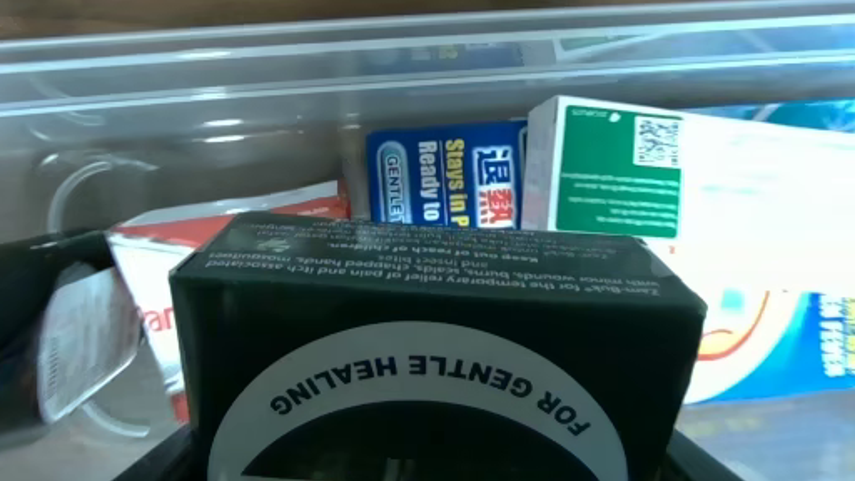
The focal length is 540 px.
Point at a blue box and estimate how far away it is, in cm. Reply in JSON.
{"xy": [443, 169], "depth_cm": 16.6}
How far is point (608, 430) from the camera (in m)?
0.065
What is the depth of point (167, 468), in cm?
7.0
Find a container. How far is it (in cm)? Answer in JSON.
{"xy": [45, 136], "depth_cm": 18.4}
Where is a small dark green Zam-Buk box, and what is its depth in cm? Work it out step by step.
Position in the image: (440, 369)
Edge pixels: (186, 373), (686, 382)
Apparent size = √((686 − 186)² + (382 − 373)²) = 500 px
Physical size ≈ 5.9 cm
Depth = focal length × physical size ÷ apparent size = 540 × 5.9 ÷ 500 = 6.4 cm
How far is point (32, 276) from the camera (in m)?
0.133
